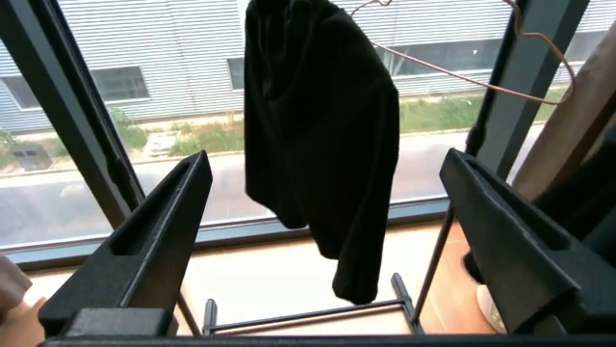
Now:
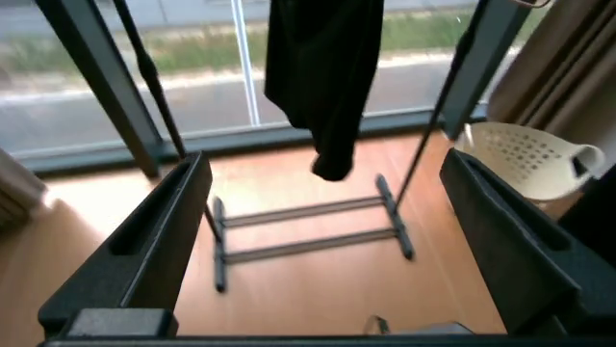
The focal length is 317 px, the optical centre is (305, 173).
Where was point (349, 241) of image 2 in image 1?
out of view
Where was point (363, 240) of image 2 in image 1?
out of view
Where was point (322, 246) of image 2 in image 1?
out of view
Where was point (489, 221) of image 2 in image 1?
on the gripper
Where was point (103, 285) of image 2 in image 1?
on the gripper
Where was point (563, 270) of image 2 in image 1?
on the gripper
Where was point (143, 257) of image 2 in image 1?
on the gripper
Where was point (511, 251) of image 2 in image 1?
on the gripper
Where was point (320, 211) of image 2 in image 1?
[327, 316]
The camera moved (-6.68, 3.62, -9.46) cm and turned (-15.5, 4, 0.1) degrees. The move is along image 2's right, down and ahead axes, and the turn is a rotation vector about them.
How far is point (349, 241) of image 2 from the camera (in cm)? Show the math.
In image 1: out of view, so can't triangulate
Depth by eye: about 128.6 cm
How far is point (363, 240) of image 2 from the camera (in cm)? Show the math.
In image 1: out of view, so can't triangulate
Depth by eye: about 129.2 cm
